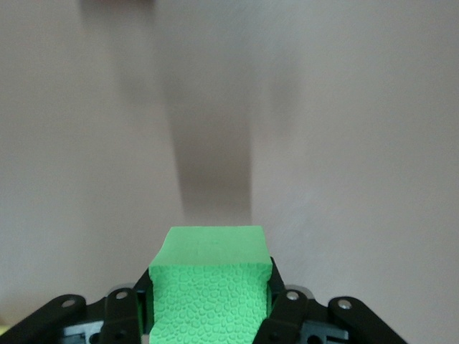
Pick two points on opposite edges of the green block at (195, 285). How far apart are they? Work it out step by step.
Real size ≈ 5.4 cm
Edges: (153, 285), (267, 285)
Size in the image = 267 - 153 = 114 px
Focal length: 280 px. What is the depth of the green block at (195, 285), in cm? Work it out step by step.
Distance from the camera = focal length * real size / size in the image = 280 * 5.4 / 114 = 13.3 cm
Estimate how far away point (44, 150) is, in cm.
25.7
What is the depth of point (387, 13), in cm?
19.8
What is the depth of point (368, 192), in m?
0.235
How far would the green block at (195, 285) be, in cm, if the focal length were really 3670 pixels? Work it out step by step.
Distance from the camera = focal length * real size / size in the image = 3670 * 5.4 / 114 = 173.8 cm
